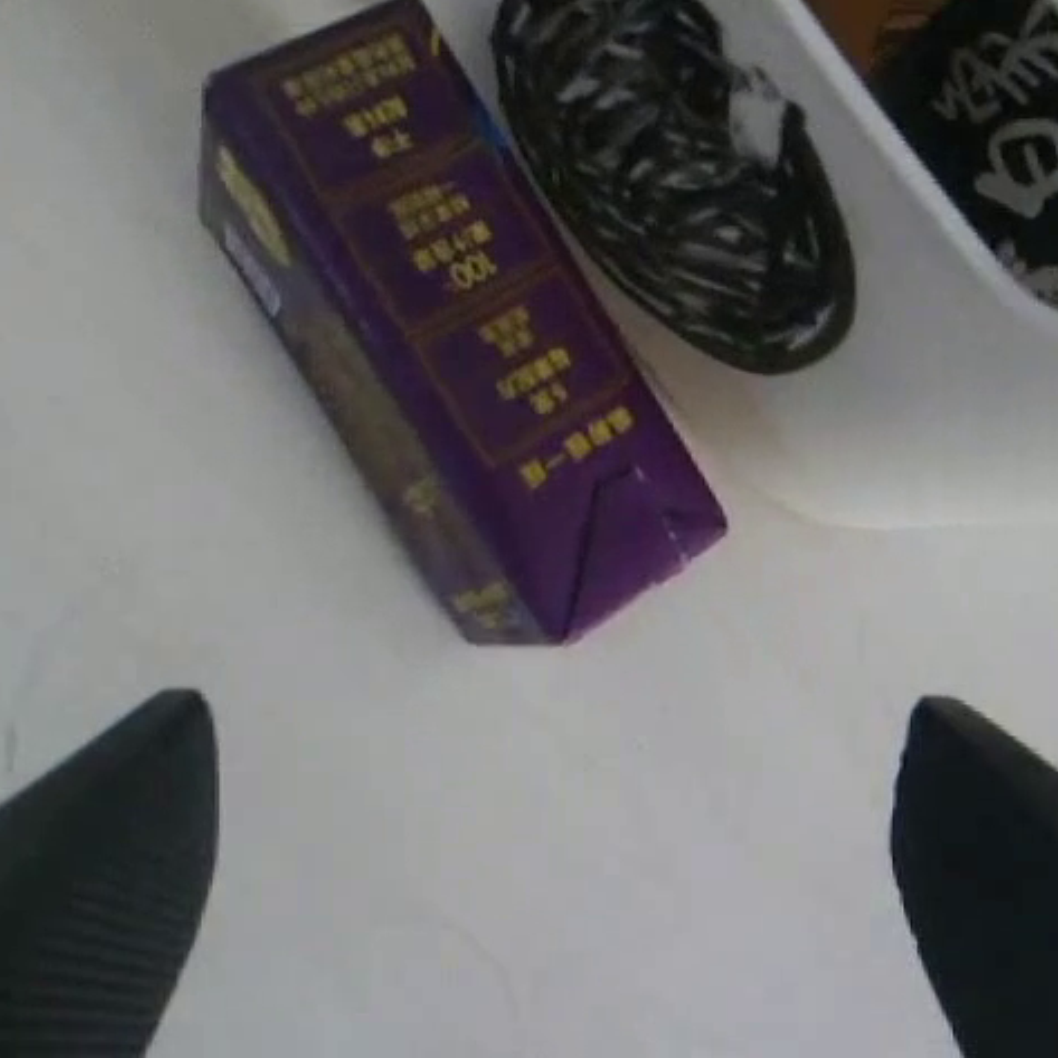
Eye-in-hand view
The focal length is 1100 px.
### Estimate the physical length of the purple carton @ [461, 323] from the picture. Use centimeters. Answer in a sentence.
Based on the photo, the length of the purple carton @ [461, 323] is estimated at 8.8 cm.

